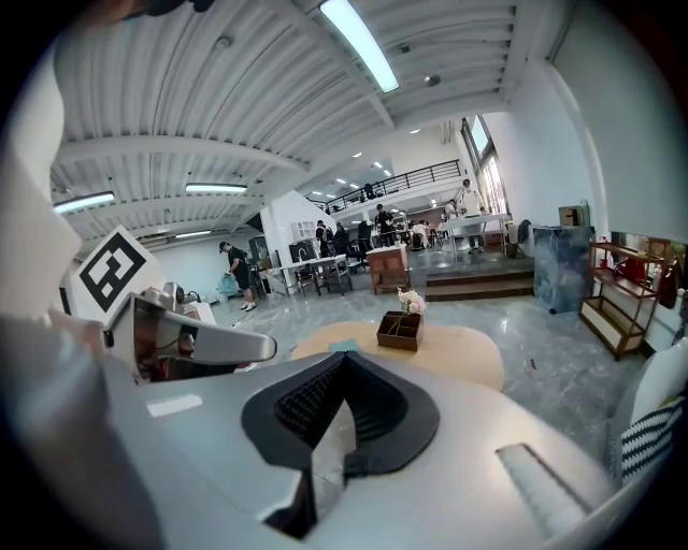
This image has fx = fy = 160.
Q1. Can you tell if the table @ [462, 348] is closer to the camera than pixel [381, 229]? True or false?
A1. True

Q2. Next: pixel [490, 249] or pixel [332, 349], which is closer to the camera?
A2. Pixel [332, 349]

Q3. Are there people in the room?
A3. Yes, several people are in the background.

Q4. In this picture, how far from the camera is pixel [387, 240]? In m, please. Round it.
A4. 3.8 meters

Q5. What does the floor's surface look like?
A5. The floor is shiny grey with a marbled pattern.

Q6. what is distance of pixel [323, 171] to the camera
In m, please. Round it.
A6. 2.9 meters

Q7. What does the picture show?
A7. A fisheye view past a gripper shows a large, bright workspace with tables, several people, and a raised area with a railing above.

